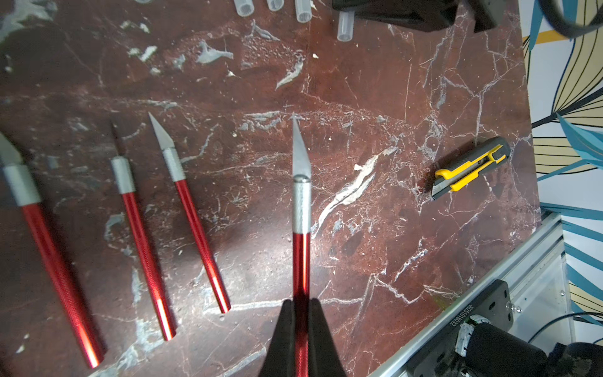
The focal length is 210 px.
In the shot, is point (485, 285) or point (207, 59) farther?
point (485, 285)

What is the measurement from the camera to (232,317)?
162 millimetres

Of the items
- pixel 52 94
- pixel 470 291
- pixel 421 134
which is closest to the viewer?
pixel 52 94

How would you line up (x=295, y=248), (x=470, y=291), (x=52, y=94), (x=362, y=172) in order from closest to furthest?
(x=295, y=248) < (x=52, y=94) < (x=362, y=172) < (x=470, y=291)

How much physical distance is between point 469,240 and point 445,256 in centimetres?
5.2

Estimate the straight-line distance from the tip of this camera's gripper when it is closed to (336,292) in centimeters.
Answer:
11.7

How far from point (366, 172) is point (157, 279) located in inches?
7.46

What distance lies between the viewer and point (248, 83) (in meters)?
0.162

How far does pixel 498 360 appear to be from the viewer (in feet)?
0.740

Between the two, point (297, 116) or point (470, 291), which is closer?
point (297, 116)

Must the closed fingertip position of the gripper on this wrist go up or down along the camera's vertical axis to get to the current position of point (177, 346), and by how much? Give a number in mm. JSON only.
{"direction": "down", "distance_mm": 54}

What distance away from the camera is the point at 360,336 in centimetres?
21.2

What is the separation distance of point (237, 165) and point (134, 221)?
2.85 inches

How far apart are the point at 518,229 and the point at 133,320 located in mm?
500

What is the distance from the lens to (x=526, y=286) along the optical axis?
0.341 m

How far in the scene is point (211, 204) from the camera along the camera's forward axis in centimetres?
15.4

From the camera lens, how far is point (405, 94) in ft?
0.749

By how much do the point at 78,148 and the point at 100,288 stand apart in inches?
3.17

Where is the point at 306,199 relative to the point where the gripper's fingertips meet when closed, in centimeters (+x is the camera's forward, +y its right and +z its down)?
(-0.7, 0.3, -4.6)

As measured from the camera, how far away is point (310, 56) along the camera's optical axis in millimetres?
183

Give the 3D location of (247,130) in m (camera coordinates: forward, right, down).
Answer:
(0.163, -0.041, -0.041)

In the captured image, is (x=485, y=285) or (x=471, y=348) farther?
(x=485, y=285)

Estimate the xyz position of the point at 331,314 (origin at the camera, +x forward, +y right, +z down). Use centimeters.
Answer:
(19.8, 3.0, 11.1)

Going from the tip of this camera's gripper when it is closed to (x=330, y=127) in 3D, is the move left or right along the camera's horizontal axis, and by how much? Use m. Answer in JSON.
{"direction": "right", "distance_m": 0.028}

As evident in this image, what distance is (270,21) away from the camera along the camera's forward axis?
0.550 ft

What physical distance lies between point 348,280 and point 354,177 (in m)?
0.093

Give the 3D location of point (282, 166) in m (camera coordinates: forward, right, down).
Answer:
(0.175, -0.015, -0.017)
